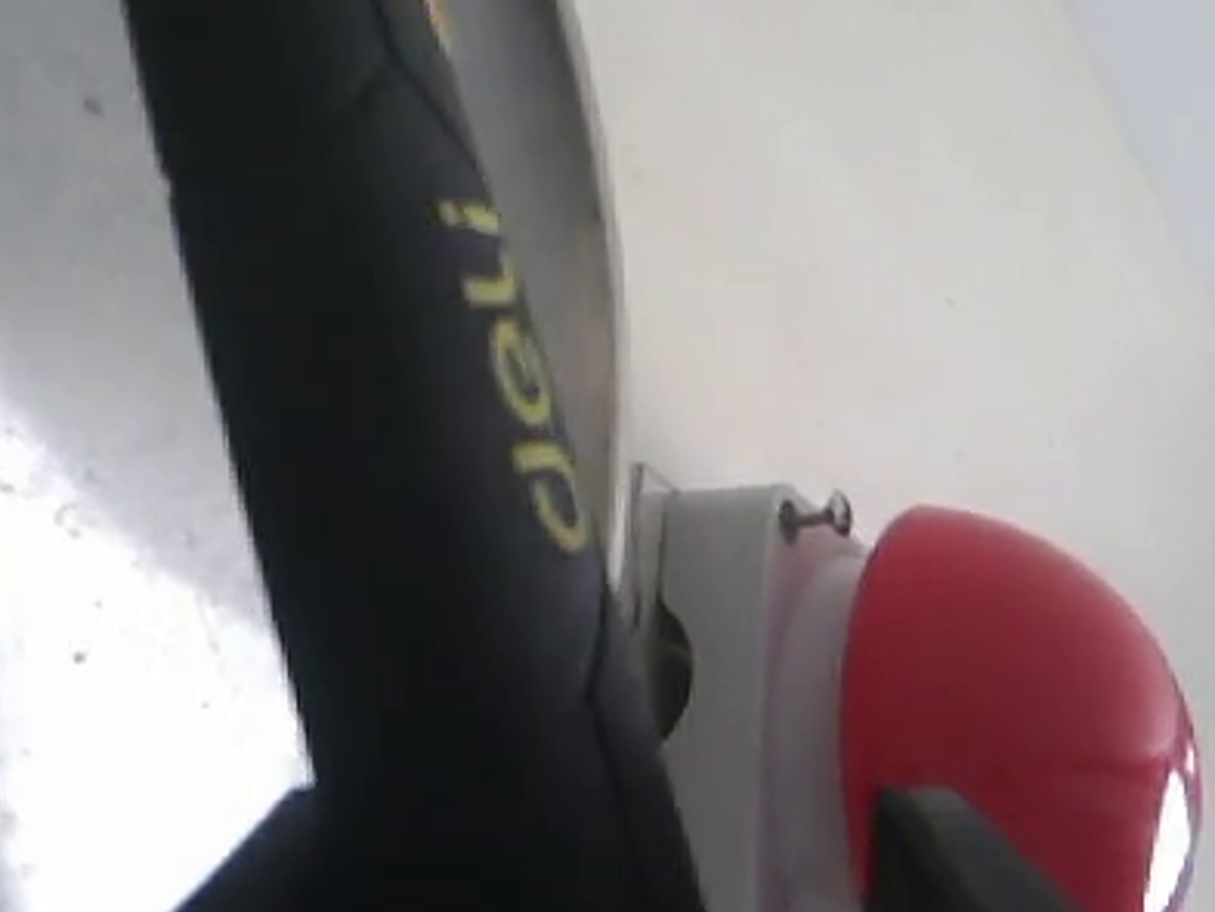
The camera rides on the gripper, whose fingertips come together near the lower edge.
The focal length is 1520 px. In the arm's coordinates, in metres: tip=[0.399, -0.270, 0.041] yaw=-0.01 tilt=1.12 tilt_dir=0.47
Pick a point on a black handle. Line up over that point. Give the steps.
Black handle: at (412, 437)
Spot straight below the gripper: (109, 839)
Error right in the picture ≈ -0.035 m (measured parallel to the ground, though from here the point appears right of the landing spot)
Error up in the picture ≈ 0.033 m
Picture right, in the arm's axes = (cos(yaw), sin(yaw)) = (cos(-0.01), sin(-0.01)) = (1.000, -0.010)
Picture up, in the arm's axes = (-sin(yaw), cos(yaw)) = (0.010, 1.000)
Move = error right × picture right + error up × picture up = -0.035 × (1.000, -0.010) + 0.033 × (0.010, 1.000) = (-0.035, 0.033) m
Goal = tip + move = (0.399, -0.270) + (-0.035, 0.033) = (0.364, -0.237) m
Length of the move = √((-0.035)² + 0.033²) = 0.048 m
Lined up before the move (within 0.02 m)? 0.048 ≥ 0.02, so no
